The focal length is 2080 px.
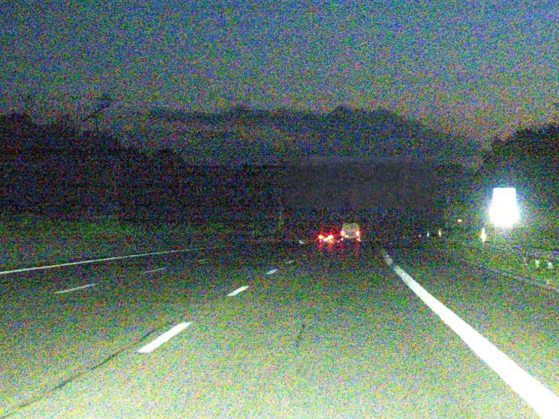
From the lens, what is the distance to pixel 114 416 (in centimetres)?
1557

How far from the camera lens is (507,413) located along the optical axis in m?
16.2

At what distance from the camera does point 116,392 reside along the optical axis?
17.6 meters

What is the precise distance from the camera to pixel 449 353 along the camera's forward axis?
23260mm

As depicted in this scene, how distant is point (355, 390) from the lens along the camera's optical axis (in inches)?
714

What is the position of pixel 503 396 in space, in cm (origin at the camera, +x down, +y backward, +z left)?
(159, -1759, -191)

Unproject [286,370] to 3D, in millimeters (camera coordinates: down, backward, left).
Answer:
(1573, -20375, -69)

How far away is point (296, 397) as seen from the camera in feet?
56.6

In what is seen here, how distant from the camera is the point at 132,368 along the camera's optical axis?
20.2 m

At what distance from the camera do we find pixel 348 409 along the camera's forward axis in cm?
1647

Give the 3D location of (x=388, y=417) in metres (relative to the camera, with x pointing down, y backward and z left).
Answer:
(1.56, -15.65, -0.82)

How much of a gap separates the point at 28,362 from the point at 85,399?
4.34 metres

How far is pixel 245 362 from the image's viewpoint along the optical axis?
21.5 meters

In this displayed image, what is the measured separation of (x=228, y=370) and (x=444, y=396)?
3.48 meters
